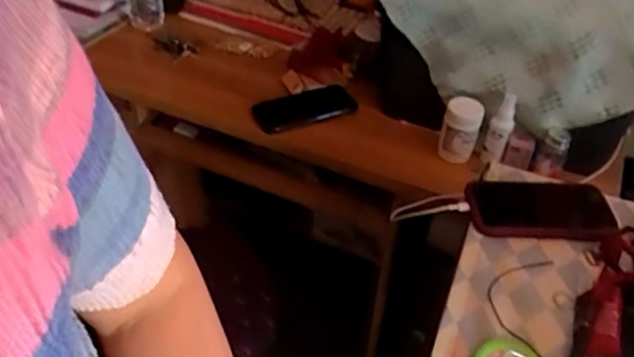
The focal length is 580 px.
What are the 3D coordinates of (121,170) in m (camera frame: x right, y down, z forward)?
(-0.101, -0.004, 0.298)

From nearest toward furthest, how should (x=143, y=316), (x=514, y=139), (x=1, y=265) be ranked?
1. (x=1, y=265)
2. (x=143, y=316)
3. (x=514, y=139)

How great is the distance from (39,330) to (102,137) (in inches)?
4.41

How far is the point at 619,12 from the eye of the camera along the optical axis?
779mm

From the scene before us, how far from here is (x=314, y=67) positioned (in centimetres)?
116.2

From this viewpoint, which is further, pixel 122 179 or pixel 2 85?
pixel 122 179

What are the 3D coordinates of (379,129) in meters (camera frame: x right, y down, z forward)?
(0.112, -0.087, 1.038)

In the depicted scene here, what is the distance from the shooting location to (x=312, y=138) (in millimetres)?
957

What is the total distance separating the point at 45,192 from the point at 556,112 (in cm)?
77.8

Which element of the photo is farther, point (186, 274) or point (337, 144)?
point (337, 144)

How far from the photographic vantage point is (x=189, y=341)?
14.89 inches

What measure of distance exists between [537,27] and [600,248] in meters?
0.371

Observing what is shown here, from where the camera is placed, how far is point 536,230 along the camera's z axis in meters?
0.636

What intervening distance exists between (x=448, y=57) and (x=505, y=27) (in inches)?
3.63

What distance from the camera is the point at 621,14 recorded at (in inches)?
30.82

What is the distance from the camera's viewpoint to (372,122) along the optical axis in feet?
3.448

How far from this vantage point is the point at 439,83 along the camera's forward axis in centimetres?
93.6

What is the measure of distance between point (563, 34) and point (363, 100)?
37.6cm

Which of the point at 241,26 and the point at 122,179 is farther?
the point at 241,26

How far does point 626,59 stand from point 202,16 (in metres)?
0.924

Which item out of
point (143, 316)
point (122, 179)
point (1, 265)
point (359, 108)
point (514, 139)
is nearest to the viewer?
point (1, 265)

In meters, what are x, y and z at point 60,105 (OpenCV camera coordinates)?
(-0.109, -0.031, 0.246)

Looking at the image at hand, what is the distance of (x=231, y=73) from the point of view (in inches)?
43.02
